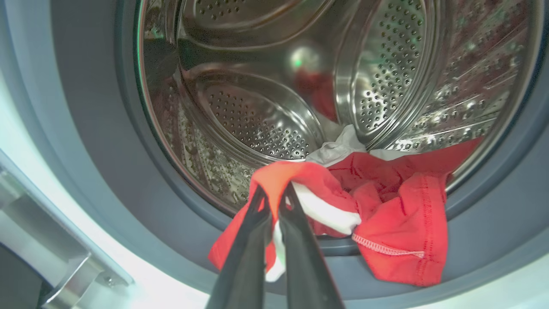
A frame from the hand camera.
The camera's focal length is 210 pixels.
Question: Say the depth of the red garment at (399, 214). A rough figure will do. Tell me briefly.
Answer: Roughly 0.19 meters.

Question: Of the point at (66, 43) and the point at (109, 266), which one is farther from the camera? Tell me briefly.
Answer: The point at (109, 266), I'd say.

Question: Tell me whether the point at (122, 19) is closer to the camera than the point at (451, 292). (Y/N)
Answer: Y

